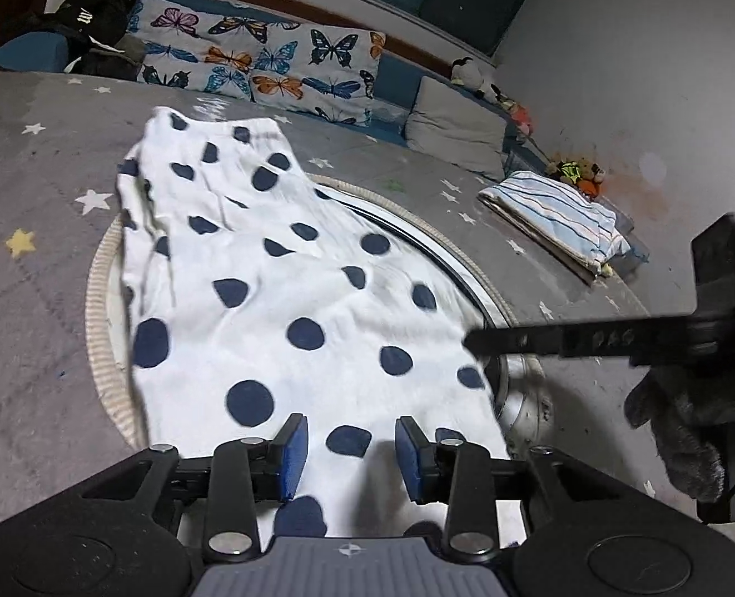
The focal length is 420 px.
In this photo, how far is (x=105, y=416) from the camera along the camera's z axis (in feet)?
0.43

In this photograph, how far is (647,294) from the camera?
1686mm

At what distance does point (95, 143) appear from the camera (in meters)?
0.26

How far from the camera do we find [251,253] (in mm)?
218

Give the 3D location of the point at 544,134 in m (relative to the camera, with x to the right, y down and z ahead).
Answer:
(1.110, -1.044, 2.310)

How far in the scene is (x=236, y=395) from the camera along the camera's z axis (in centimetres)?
15.0

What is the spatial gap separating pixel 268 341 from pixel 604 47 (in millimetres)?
2726

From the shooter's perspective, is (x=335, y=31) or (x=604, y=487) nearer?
(x=604, y=487)

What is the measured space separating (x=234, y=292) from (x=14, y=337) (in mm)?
108

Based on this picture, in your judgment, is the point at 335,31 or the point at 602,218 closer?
the point at 602,218

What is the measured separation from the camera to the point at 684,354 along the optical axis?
14.6 centimetres

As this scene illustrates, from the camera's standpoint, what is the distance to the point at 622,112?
5.946 ft

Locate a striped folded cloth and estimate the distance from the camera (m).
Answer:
(560,214), 0.538 m

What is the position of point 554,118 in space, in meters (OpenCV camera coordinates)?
(1.168, -1.134, 2.240)

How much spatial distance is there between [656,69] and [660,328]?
7.873ft

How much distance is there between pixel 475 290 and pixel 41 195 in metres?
0.33

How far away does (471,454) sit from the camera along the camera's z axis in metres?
0.09
